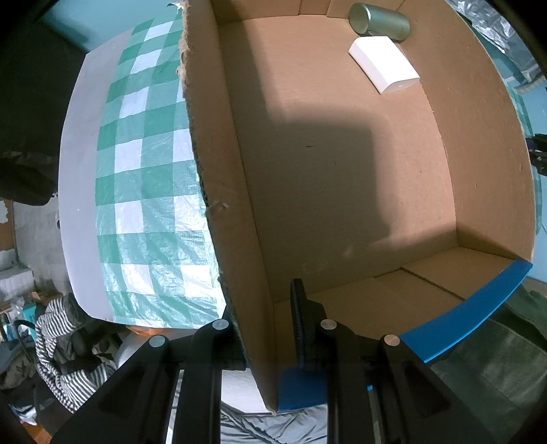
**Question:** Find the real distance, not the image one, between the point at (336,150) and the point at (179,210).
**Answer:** About 0.181 metres.

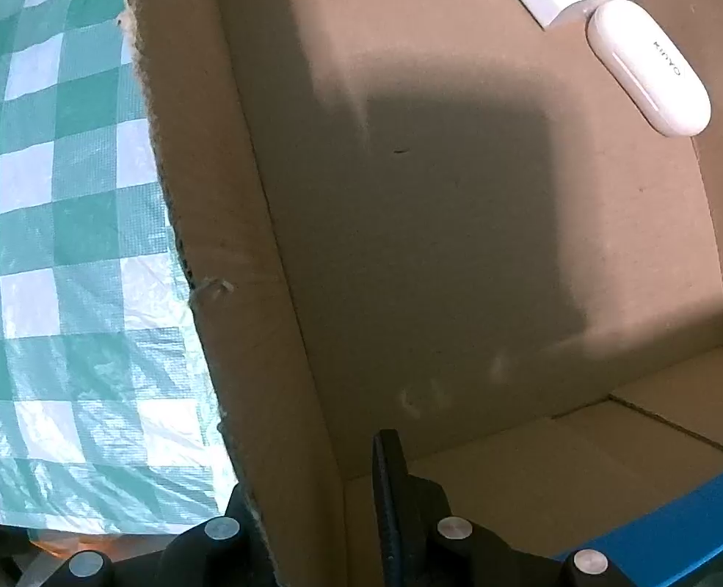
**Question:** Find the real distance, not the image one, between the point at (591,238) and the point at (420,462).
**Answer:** About 0.140 metres.

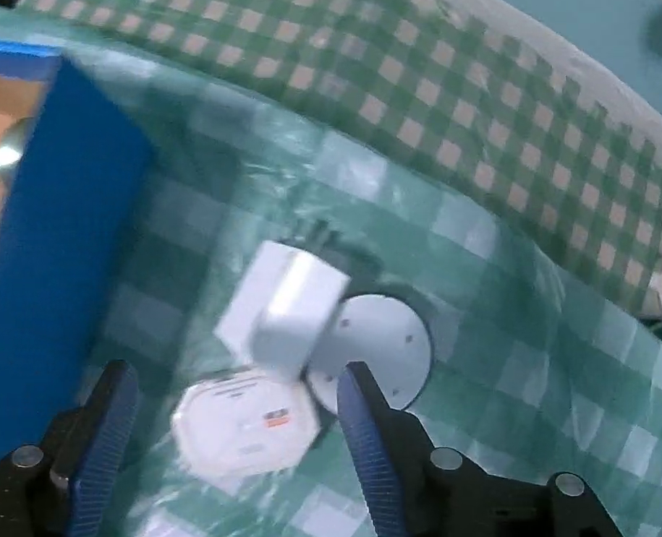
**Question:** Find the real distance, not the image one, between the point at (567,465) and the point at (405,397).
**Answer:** About 0.141 metres.

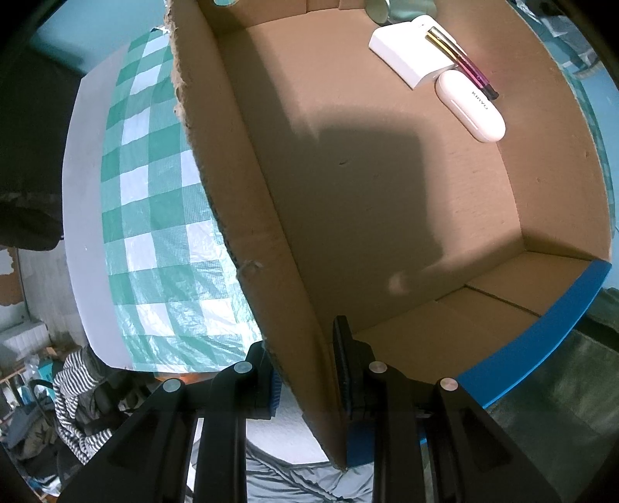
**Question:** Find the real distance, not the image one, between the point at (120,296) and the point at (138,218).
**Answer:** About 0.106 metres.

